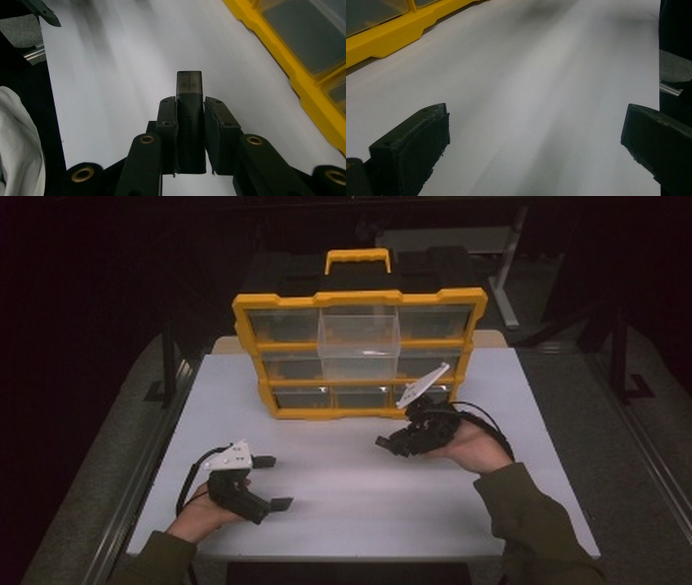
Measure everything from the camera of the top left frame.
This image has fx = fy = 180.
1. Estimate the camera's range to the point at (215, 21). A rough figure will do.
26 centimeters
2. What depth does the camera see the point at (15, 162) at? A rough figure will do.
24 centimeters
3. How big is the depth gap between the point at (258, 105) and the translucent cap located at (188, 87)? A rough figure will do.
12 centimeters
4. How far back from the lens is the point at (88, 180)? A rough figure will do.
5 centimeters
5. Determine whether the point at (232, 130) or the point at (38, 143) is closer to the camera.
the point at (232, 130)
6. camera to the point at (40, 175) distance pls
A rough figure will do.
26 centimeters
